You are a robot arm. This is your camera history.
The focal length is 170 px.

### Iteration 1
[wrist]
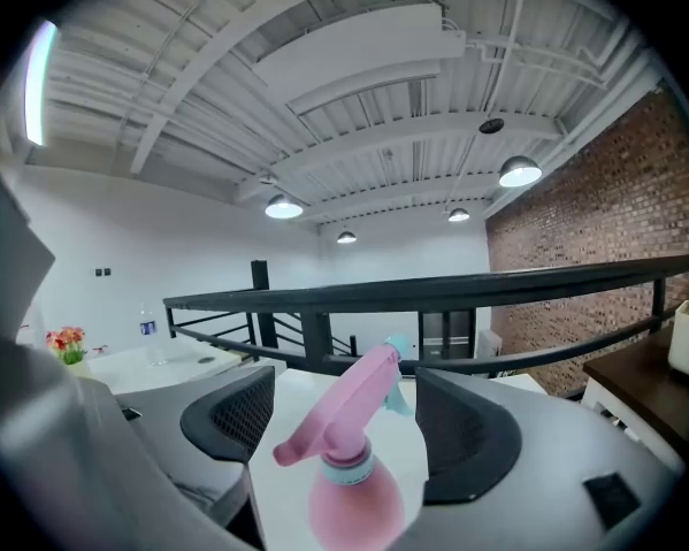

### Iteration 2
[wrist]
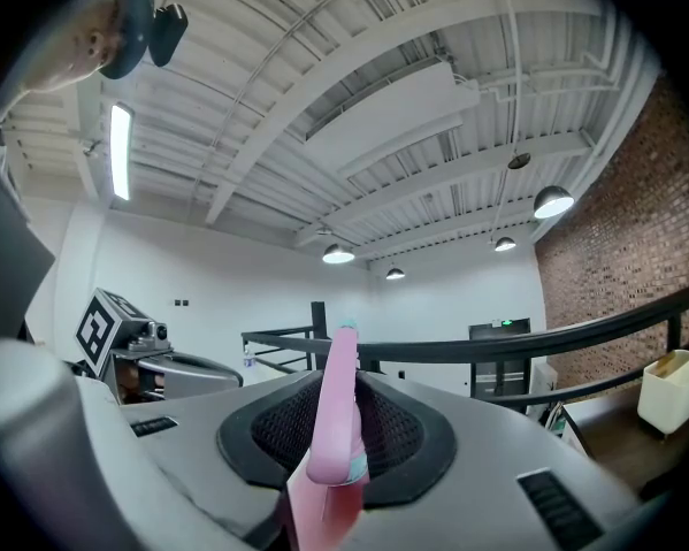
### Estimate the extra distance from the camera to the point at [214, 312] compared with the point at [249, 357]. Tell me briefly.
Around 1.95 meters deeper.

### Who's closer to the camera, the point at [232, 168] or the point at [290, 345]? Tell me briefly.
The point at [290, 345].

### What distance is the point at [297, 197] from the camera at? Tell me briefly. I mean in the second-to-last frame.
Somewhere near 4.34 meters.

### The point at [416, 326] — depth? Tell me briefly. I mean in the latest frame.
5.54 meters or so.

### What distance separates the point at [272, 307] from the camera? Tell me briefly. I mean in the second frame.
3.79 meters from the camera.

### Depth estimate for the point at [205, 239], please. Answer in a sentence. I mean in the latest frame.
It's about 2.97 meters away.

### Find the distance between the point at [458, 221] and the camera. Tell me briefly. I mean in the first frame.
Roughly 4.85 meters from the viewpoint.

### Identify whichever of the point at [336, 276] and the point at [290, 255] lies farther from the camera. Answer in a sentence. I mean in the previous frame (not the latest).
The more distant is the point at [336, 276].

